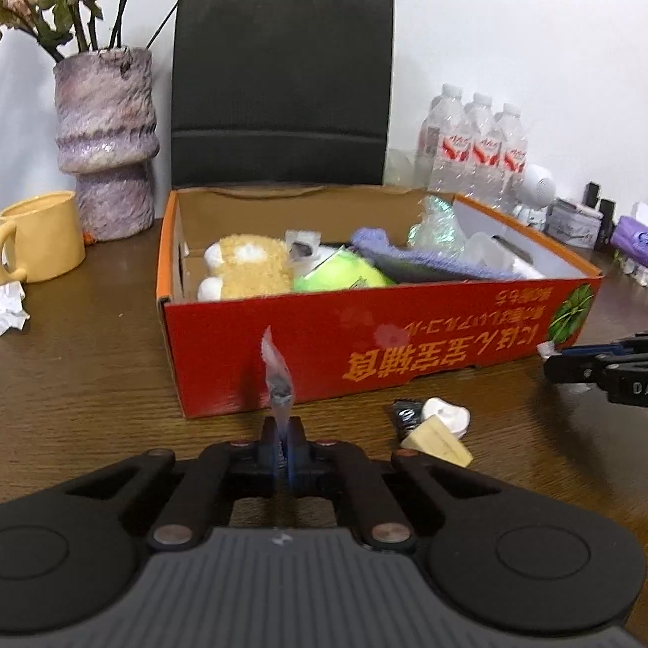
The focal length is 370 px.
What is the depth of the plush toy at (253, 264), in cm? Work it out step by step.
Real size ≈ 5.2 cm
Endpoints: (208, 269), (288, 261)
Size in pixels = √((288 − 208)² + (269 − 261)²) = 80 px
Depth = focal length × real size / size in pixels = 370 × 5.2 / 80 = 24.1 cm
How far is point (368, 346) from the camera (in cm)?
18.7
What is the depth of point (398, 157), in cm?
50.7
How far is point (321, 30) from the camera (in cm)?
31.9
